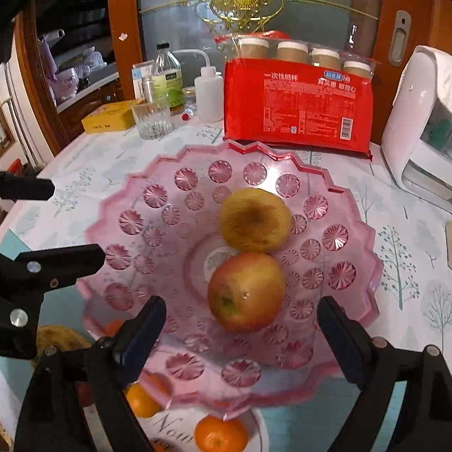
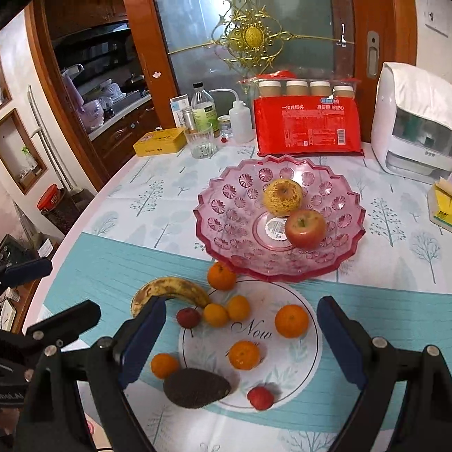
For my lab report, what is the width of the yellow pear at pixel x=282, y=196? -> About 7.0 cm
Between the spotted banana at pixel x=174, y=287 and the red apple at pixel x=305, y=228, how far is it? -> About 21.6 cm
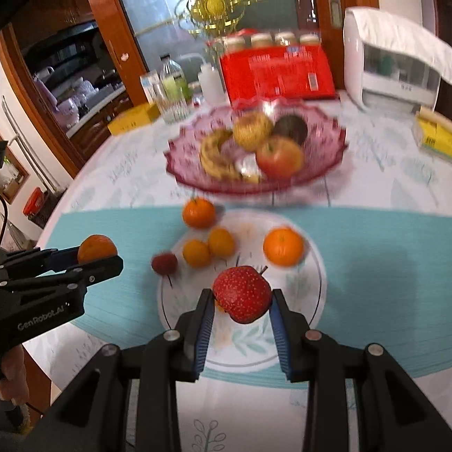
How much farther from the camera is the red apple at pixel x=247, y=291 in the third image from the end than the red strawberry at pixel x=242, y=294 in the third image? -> 4.5 cm
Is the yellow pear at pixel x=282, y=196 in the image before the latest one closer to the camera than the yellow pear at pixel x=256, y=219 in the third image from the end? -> No
